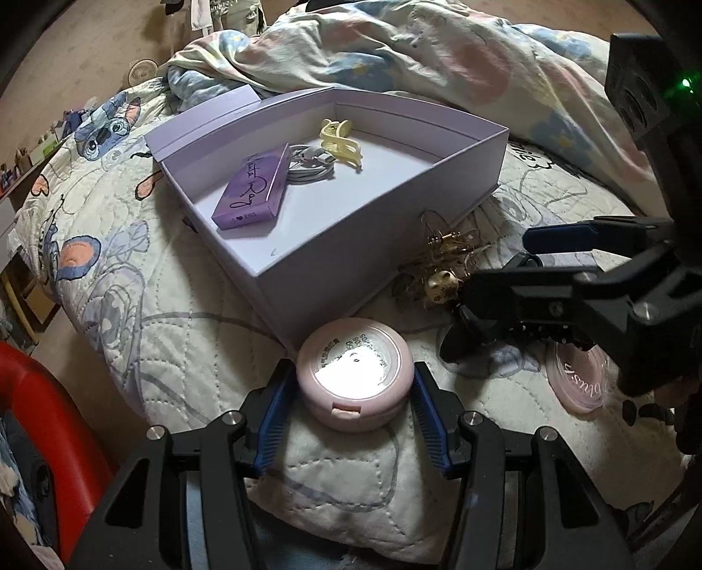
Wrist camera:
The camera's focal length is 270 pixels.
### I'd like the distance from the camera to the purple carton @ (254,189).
~18.2 centimetres

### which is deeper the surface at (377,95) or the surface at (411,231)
the surface at (377,95)

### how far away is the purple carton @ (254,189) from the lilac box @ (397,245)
~12.1 centimetres

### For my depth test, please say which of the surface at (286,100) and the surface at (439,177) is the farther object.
the surface at (286,100)

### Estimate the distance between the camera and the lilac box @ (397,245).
~13.2 centimetres

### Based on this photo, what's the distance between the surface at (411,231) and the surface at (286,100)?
~23.7 centimetres

